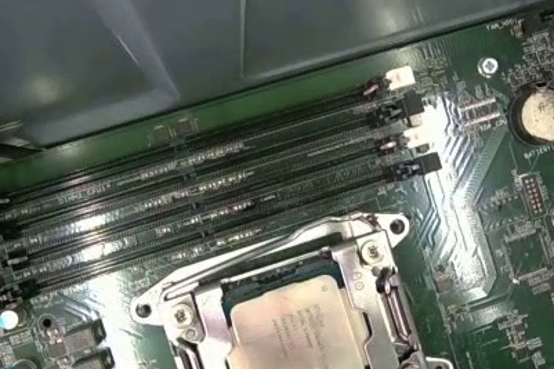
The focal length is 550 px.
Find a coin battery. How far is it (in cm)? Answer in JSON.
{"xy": [539, 112], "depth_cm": 20.3}
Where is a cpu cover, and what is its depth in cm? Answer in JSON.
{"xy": [381, 289], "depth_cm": 19.4}
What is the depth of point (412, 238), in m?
0.202
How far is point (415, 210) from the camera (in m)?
0.202
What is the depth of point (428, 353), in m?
0.201
